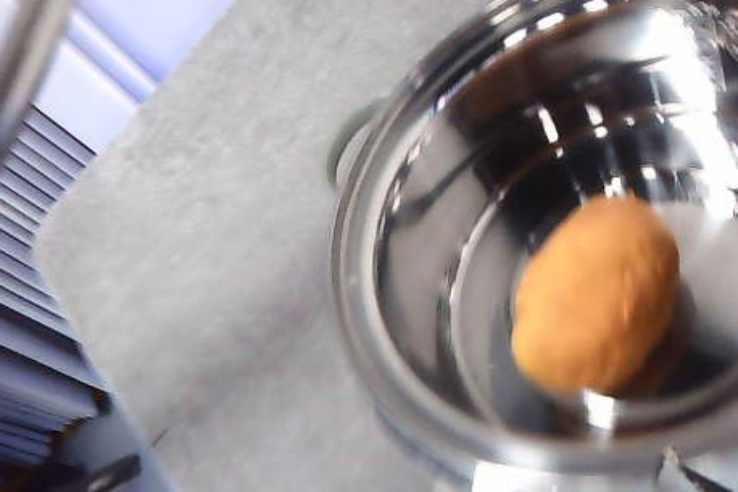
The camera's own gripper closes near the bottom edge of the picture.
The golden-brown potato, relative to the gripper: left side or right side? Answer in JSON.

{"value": "right"}

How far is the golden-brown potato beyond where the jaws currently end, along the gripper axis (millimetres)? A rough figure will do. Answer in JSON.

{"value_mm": 167}

